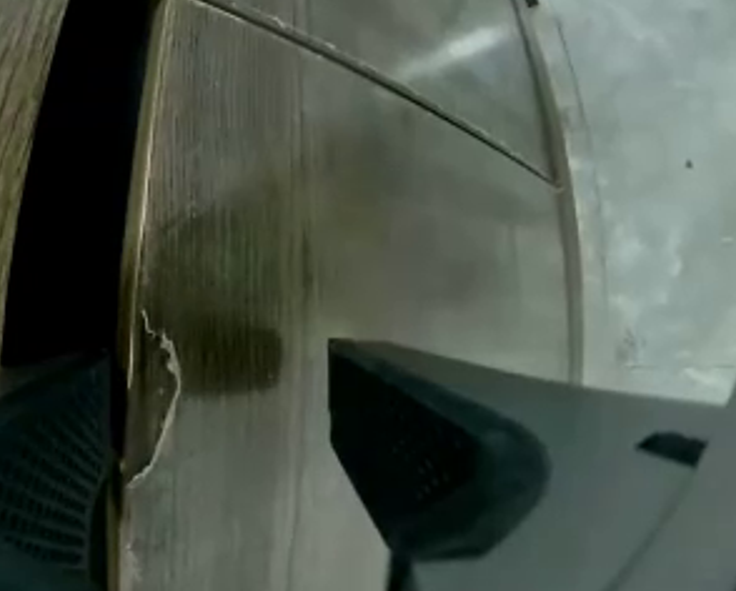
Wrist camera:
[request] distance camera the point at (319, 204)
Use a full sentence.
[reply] In this image, the depth of the point at (319, 204) is roughly 5.4 inches.
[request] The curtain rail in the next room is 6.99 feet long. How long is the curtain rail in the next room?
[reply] The curtain rail in the next room is 6.99 feet long.
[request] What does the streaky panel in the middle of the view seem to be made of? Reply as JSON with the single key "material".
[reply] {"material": "wood or wood-effect laminate"}
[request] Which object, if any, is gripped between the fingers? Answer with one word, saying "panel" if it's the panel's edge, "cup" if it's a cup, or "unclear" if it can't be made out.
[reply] Unclear
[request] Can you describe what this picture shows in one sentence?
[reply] A close-up camera view shows two dark gripper fingers near the edge of a grey-brown panel with a wood-like grain, with a pale, mottled surface off to the right.
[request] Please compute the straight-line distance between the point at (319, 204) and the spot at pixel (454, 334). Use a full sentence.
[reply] The vector from the point at (319, 204) to the spot at pixel (454, 334) has a length of 4.6 inches.
